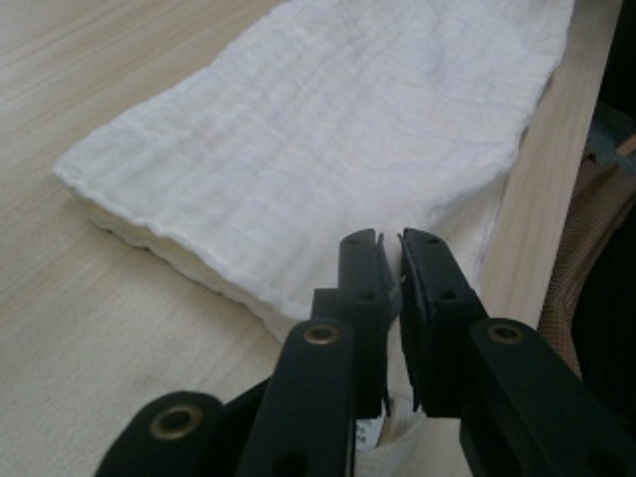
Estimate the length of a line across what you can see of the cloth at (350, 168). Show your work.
Actual span ≈ 17.1 cm
Opposite edges: (56, 168), (509, 168)
Span in pixels = 509 - 56 = 453 px
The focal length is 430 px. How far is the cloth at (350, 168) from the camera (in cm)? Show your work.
Distance = focal length · actual span / span in pixels = 430 · 17.1 / 453 = 16.2 cm
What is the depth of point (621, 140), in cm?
144.9
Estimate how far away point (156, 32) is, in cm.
19.5
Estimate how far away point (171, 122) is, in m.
0.15
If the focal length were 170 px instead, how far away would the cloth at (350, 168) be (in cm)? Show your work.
Distance = focal length · actual span / span in pixels = 170 · 17.1 / 453 = 6.4 cm
